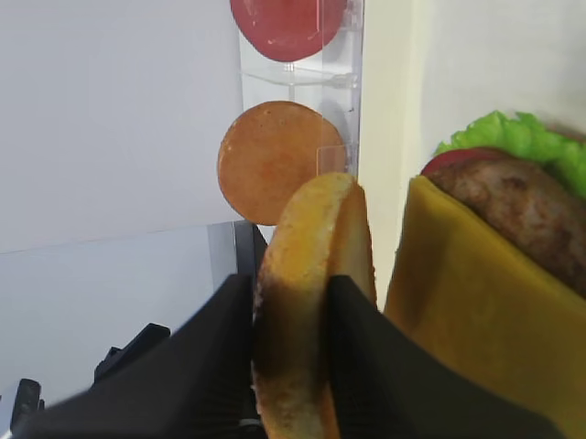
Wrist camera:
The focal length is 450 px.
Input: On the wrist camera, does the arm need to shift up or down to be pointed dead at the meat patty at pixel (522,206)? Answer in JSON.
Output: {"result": "up"}
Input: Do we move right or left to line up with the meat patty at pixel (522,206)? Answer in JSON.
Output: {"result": "right"}
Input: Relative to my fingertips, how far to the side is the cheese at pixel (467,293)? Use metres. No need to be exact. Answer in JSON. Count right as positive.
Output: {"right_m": 0.06}
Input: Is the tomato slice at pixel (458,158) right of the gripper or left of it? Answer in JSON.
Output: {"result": "right"}
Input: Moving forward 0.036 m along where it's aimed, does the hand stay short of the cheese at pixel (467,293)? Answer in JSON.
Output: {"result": false}
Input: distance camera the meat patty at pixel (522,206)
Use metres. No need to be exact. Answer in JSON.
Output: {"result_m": 0.13}
